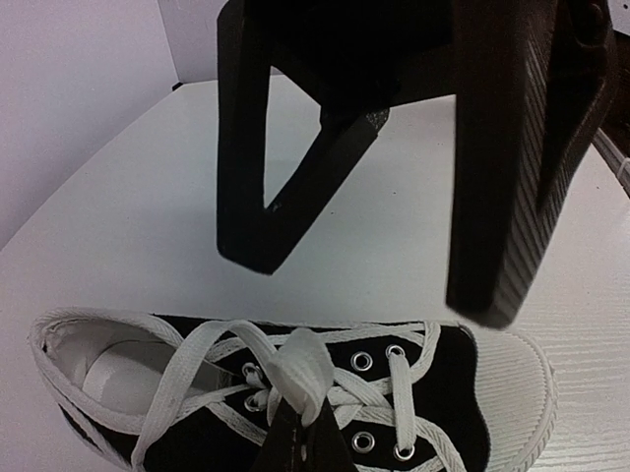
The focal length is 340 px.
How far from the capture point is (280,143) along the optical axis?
37.1 centimetres

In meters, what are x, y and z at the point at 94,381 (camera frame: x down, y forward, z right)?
(0.078, 0.139, -0.109)

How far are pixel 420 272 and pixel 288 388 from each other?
0.155m

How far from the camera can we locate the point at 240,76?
76 millimetres

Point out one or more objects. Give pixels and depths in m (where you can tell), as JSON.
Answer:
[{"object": "eyelets", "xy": [361, 361], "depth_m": 0.125}, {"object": "laces", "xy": [295, 369]}]

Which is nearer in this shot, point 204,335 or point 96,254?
point 204,335

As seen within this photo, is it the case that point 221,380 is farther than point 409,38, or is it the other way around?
point 221,380

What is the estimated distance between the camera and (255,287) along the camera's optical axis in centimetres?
22.5

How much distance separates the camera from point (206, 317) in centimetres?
21.1

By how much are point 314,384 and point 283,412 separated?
0.042ft

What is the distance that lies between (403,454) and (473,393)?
0.040m

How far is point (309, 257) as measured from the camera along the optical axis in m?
0.239

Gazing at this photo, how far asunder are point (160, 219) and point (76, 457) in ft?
0.710

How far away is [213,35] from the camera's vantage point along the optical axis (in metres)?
0.601

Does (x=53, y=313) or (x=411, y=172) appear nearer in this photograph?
(x=53, y=313)

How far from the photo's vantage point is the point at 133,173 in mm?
372

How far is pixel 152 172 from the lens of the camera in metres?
0.365

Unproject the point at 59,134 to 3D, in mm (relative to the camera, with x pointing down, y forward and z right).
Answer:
(-147, 402, -375)
